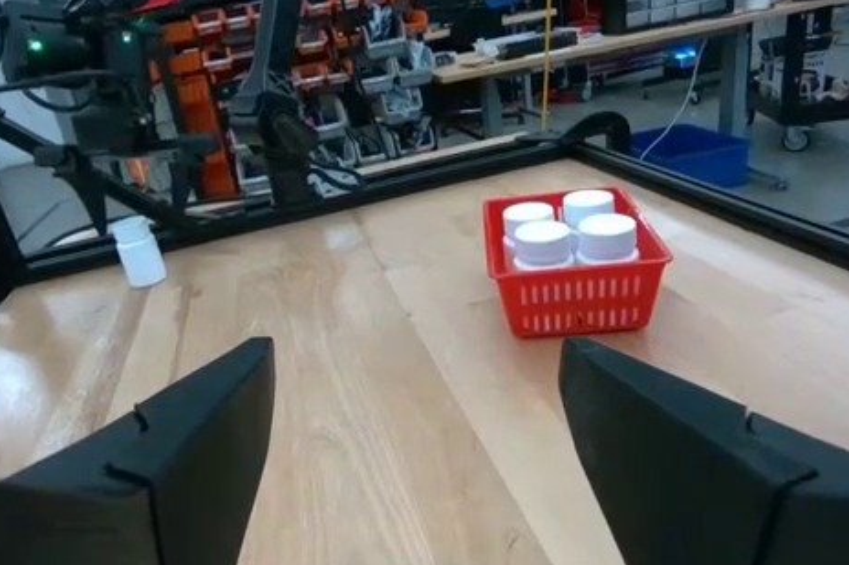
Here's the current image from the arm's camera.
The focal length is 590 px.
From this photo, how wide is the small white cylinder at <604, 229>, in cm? 3.5 cm.
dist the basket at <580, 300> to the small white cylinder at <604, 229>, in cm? 5.0 cm.
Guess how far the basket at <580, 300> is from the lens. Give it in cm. 39.2 cm.
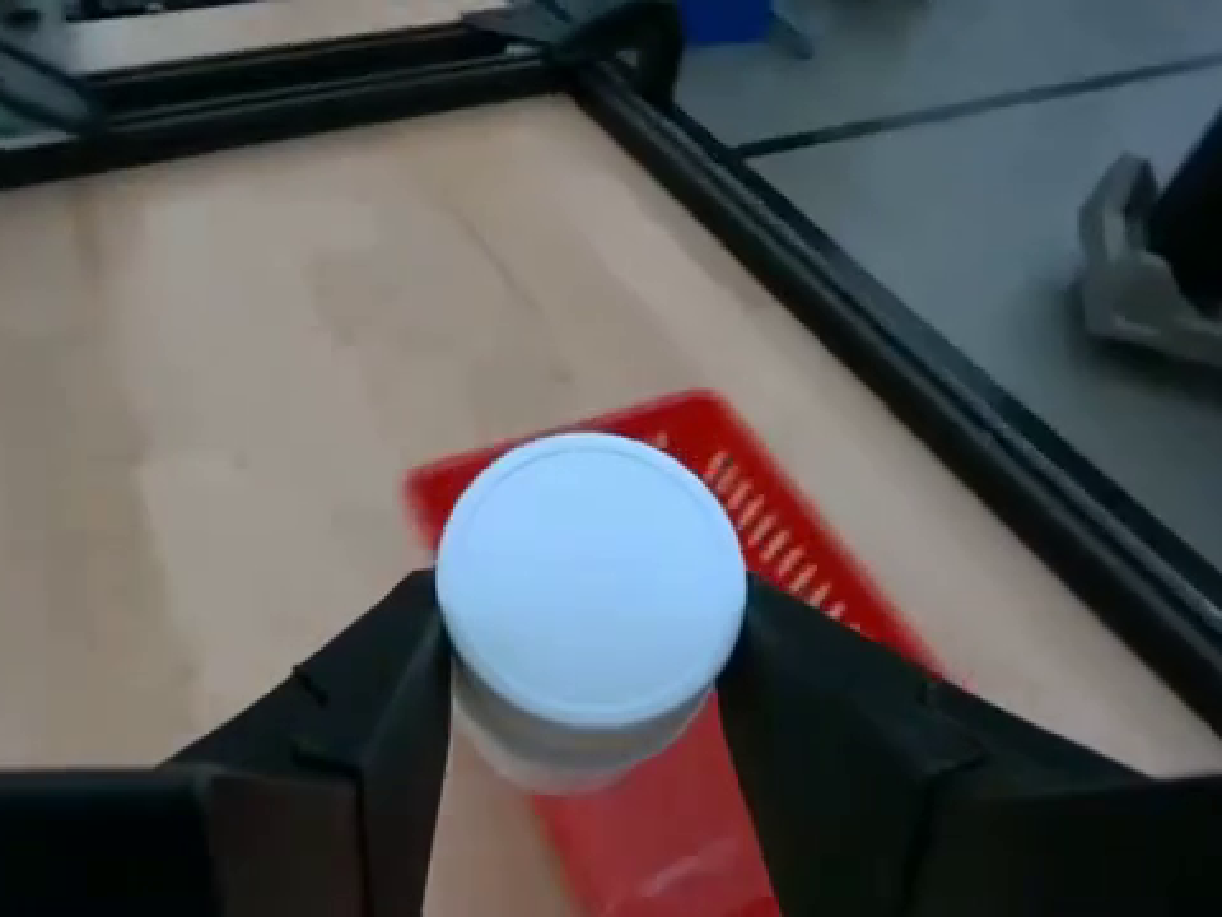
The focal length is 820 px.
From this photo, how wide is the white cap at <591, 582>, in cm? 3.4 cm.
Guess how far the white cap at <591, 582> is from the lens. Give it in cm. 9.1 cm.
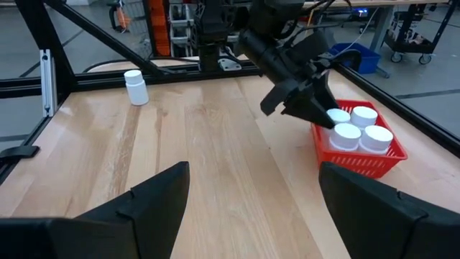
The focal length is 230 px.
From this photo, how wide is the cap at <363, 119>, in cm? 3.4 cm.
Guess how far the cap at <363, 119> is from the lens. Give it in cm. 35.4 cm.
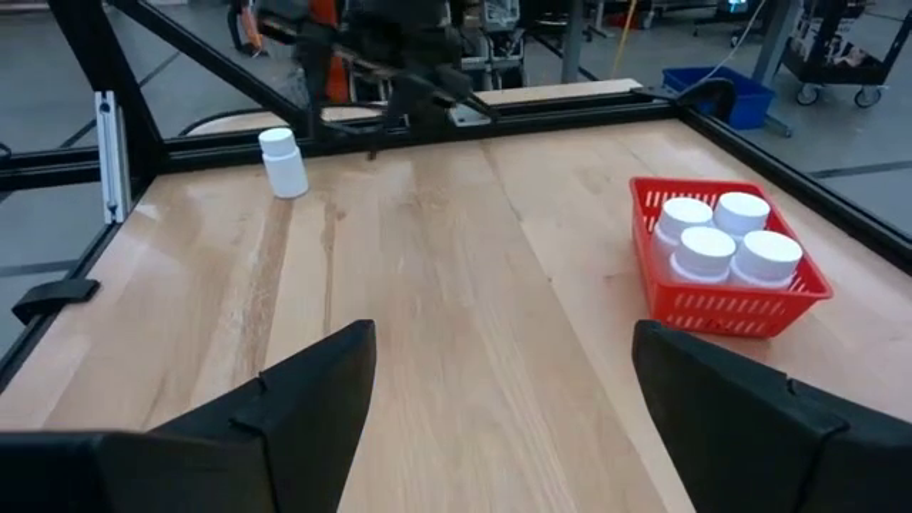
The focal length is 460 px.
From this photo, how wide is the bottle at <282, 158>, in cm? 3.8 cm.
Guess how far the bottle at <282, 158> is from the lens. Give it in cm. 49.9 cm.
